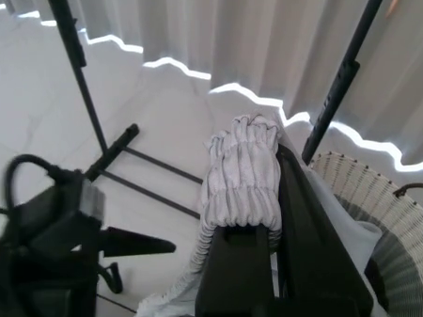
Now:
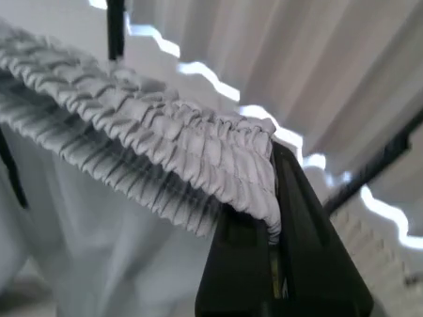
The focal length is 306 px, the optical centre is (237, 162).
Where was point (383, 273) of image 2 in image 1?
[377, 194]
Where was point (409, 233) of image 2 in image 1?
[403, 162]
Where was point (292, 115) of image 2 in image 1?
[265, 82]
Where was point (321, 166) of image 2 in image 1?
[305, 120]
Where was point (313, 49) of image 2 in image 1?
[265, 12]
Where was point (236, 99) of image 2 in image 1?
[209, 82]
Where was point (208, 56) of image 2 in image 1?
[171, 48]
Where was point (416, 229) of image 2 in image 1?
[409, 154]
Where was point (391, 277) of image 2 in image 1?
[384, 196]
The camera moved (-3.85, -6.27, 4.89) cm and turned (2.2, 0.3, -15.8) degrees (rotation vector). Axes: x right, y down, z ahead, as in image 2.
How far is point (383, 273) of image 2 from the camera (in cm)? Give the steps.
Match in image 1: (377, 194)
Lens distortion: small
With the camera's turn undone = (377, 194) rotated by (-2.2, -0.3, 15.8) degrees = (360, 243)
Parallax in y = 243 − 273 = -30 px
Pixels from centre = 243 − 162 = 81 px
Depth = (focal length × move down − pixels from centre × move ahead) ÷ parallax = (306 × (-6.27) − 81 × 4.89) ÷ (-30) = (-1918.62 − 396.09) ÷ (-30) = -2314.71 ÷ (-30) = 77.2 cm
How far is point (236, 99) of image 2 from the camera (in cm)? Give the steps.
Match in image 1: (209, 82)
Lens distortion: small
With the camera's turn undone = (209, 82) rotated by (-2.2, -0.3, 15.8) degrees = (229, 90)
Parallax in y = 90 − 99 = -9 px, too small to triangulate
Depth ≈ 156.9 cm
